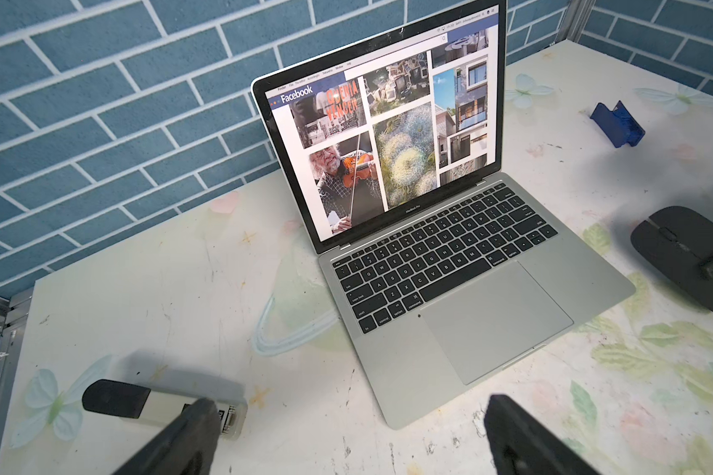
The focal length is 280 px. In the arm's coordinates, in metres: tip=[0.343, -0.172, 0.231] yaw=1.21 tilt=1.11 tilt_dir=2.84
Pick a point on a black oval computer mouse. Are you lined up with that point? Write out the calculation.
Black oval computer mouse: at (674, 250)
Spot straight below the gripper: (378, 442)
Error right in the picture ≈ 0.322 m
Error up in the picture ≈ 0.152 m
Picture right, in the arm's axes = (cos(yaw), sin(yaw)) = (cos(1.21), sin(1.21)) = (0.353, 0.936)
Picture up, in the arm's axes = (-sin(yaw), cos(yaw)) = (-0.936, 0.353)
Move = error right × picture right + error up × picture up = 0.322 × (0.353, 0.936) + 0.152 × (-0.936, 0.353) = (-0.029, 0.355) m
Target = tip + move = (0.343, -0.172) + (-0.029, 0.355) = (0.314, 0.183) m
Distance to move = √((-0.029)² + 0.355²) = 0.356 m
Lined up (within 0.02 m)? 0.356 ≥ 0.02, so no
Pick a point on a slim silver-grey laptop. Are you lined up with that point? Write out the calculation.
Slim silver-grey laptop: at (481, 320)
Spot straight below the gripper: (378, 442)
Error right in the picture ≈ 0.122 m
Error up in the picture ≈ 0.104 m
Picture right, in the arm's axes = (cos(yaw), sin(yaw)) = (cos(1.21), sin(1.21)) = (0.353, 0.936)
Picture up, in the arm's axes = (-sin(yaw), cos(yaw)) = (-0.936, 0.353)
Move = error right × picture right + error up × picture up = 0.122 × (0.353, 0.936) + 0.104 × (-0.936, 0.353) = (-0.054, 0.151) m
Target = tip + move = (0.343, -0.172) + (-0.054, 0.151) = (0.289, -0.021) m
Distance to move = √((-0.054)² + 0.151²) = 0.160 m
Lined up (within 0.02 m)? 0.160 ≥ 0.02, so no
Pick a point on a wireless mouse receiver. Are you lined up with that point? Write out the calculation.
Wireless mouse receiver: at (114, 398)
Spot straight below the gripper: (378, 442)
Error right in the picture ≈ -0.254 m
Error up in the picture ≈ 0.033 m
Picture right, in the arm's axes = (cos(yaw), sin(yaw)) = (cos(1.21), sin(1.21)) = (0.353, 0.936)
Picture up, in the arm's axes = (-sin(yaw), cos(yaw)) = (-0.936, 0.353)
Move = error right × picture right + error up × picture up = -0.254 × (0.353, 0.936) + 0.033 × (-0.936, 0.353) = (-0.121, -0.226) m
Target = tip + move = (0.343, -0.172) + (-0.121, -0.226) = (0.222, -0.398) m
Distance to move = √((-0.121)² + (-0.226)²) = 0.256 m
Lined up (within 0.02 m)? 0.256 ≥ 0.02, so no
